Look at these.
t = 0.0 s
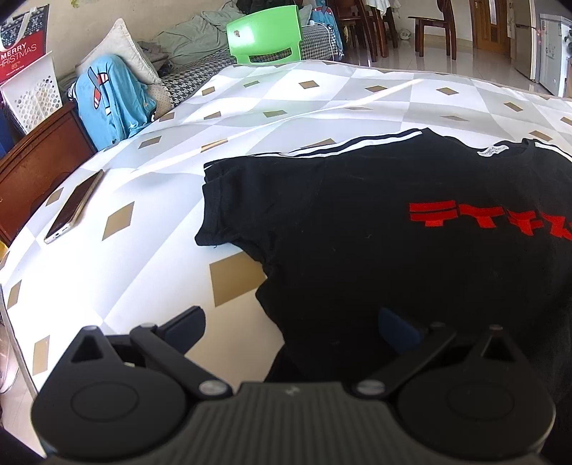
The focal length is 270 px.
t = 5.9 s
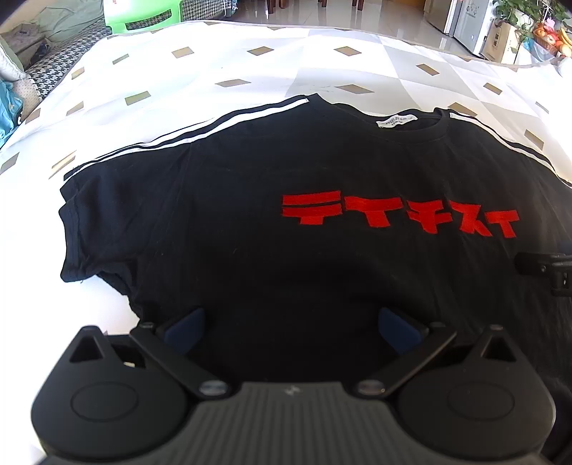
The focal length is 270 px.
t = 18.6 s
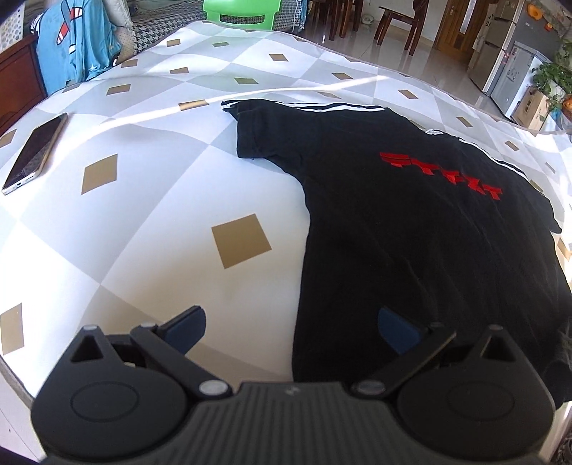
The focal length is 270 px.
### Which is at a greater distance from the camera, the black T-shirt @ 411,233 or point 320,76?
Point 320,76

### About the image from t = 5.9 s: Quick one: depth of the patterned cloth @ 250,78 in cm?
Around 34.6 cm

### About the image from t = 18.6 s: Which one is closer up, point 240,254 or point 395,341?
Point 395,341

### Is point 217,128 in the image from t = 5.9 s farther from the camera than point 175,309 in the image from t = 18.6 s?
Yes

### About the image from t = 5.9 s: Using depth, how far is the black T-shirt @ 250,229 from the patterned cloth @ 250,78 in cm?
Around 30.0 cm

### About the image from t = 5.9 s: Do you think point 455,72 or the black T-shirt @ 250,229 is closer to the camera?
The black T-shirt @ 250,229

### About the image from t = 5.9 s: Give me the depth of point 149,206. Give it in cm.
Around 18.4 cm

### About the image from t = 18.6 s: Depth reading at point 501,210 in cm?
Around 30.6 cm

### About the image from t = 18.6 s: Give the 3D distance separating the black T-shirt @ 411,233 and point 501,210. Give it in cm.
Around 20.4 cm

